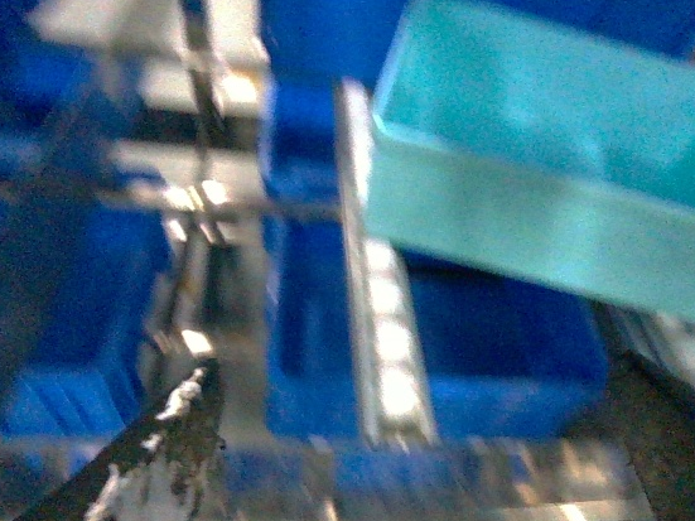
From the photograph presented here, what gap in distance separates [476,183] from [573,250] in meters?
0.093

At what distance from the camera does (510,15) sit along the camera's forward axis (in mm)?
460

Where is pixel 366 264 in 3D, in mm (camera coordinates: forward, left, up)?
(363, -13, -2)

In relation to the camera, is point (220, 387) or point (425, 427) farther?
point (425, 427)

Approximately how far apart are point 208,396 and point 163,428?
1.3cm

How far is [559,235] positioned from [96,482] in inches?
13.13

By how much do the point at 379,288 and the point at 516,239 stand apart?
0.105 metres

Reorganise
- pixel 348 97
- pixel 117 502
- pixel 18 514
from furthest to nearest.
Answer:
pixel 348 97 → pixel 18 514 → pixel 117 502

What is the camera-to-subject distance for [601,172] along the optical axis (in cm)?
50.9

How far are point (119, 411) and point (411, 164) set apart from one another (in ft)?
1.612

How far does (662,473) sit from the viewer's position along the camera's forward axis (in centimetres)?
8.2

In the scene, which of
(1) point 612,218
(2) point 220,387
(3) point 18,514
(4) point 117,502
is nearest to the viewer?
(4) point 117,502

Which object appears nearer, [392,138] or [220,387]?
[220,387]

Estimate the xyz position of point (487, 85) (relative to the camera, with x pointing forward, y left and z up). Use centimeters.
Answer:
(51.4, -14.3, 18.0)

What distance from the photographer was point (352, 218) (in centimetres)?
38.7

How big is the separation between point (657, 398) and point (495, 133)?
1.505ft

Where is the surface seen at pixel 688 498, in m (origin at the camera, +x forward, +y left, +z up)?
(0.078, -0.054, -0.038)

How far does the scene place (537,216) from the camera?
0.336 m

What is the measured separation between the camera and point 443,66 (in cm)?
50.4

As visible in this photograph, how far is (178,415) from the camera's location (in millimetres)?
81

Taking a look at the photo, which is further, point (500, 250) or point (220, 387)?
point (500, 250)

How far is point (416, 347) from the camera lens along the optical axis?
1.165 ft

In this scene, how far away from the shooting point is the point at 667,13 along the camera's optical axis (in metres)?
0.508
